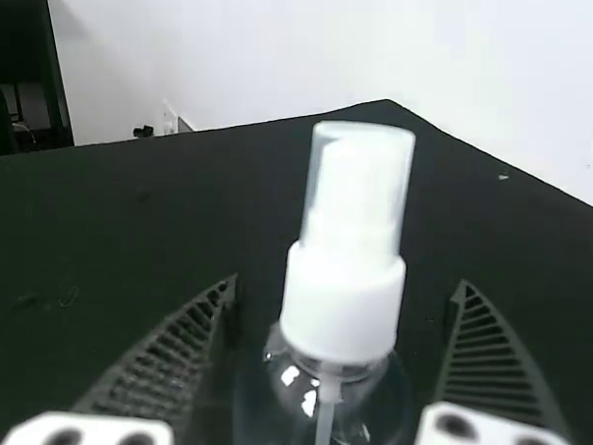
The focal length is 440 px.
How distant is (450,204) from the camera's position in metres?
0.302

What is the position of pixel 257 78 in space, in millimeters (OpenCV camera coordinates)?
(-64, -238, 729)

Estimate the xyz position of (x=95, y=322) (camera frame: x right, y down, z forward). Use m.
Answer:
(-0.096, 0.048, 0.213)

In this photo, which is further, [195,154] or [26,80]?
[26,80]

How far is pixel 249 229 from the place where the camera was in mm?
272

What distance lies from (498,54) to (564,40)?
0.056m

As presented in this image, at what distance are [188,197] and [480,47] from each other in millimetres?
300

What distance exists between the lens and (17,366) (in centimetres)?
19.2

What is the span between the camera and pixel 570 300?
240 mm

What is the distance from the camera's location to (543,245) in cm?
27.4

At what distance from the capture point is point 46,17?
124.3 centimetres

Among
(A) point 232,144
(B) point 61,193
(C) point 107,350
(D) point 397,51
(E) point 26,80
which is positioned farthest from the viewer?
(E) point 26,80

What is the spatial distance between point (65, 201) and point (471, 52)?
367mm

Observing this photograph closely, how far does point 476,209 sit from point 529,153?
0.135 metres

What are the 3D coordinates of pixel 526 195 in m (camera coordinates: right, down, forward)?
(0.160, -0.019, 0.315)

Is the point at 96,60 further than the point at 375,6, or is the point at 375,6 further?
the point at 96,60

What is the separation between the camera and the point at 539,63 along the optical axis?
0.370 metres

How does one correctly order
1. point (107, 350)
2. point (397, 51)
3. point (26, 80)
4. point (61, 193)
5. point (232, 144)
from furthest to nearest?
point (26, 80) → point (397, 51) → point (232, 144) → point (61, 193) → point (107, 350)

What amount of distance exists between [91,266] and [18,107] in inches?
55.11

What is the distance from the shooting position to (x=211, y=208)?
0.284 meters

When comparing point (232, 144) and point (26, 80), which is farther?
point (26, 80)

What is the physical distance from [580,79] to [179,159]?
31.5cm

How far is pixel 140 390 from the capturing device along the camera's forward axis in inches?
3.47
